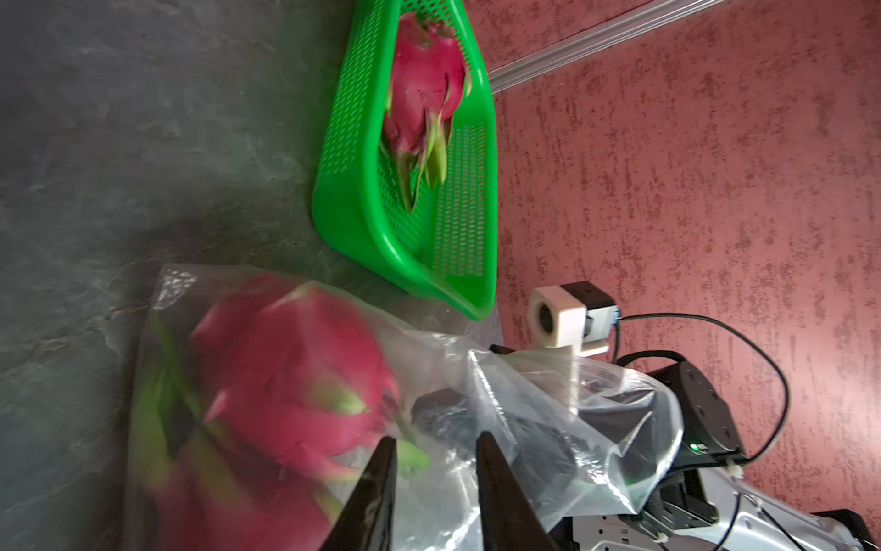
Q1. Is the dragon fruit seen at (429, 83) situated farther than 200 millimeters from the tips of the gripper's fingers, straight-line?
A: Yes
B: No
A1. A: Yes

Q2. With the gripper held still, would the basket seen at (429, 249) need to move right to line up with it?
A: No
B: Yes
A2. B: Yes

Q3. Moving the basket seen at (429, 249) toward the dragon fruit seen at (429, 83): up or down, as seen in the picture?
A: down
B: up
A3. B: up

